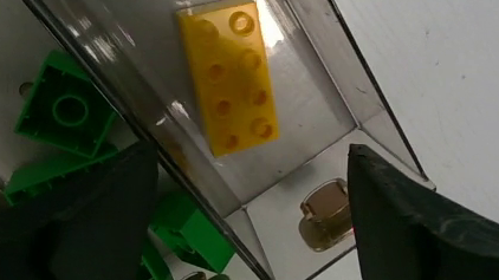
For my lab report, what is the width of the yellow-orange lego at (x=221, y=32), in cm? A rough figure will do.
My estimate is 3cm.
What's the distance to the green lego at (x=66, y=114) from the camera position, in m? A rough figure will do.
Roughly 0.18m from the viewpoint.
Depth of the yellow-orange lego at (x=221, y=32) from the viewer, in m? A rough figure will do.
Its depth is about 0.19m.
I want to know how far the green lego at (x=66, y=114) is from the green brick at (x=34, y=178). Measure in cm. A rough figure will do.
~3cm
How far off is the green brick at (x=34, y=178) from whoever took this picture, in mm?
Its depth is about 190mm.
